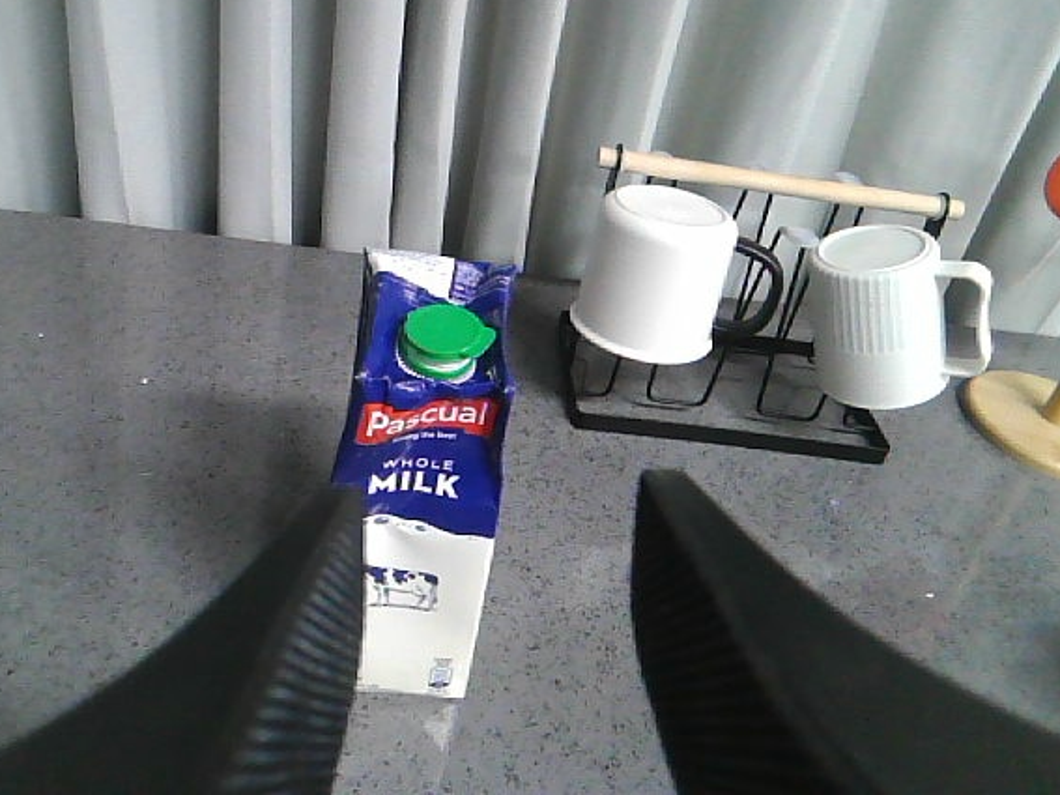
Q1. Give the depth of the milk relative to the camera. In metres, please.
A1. 0.377

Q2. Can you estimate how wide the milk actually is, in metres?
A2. 0.067

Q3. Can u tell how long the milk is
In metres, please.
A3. 0.206

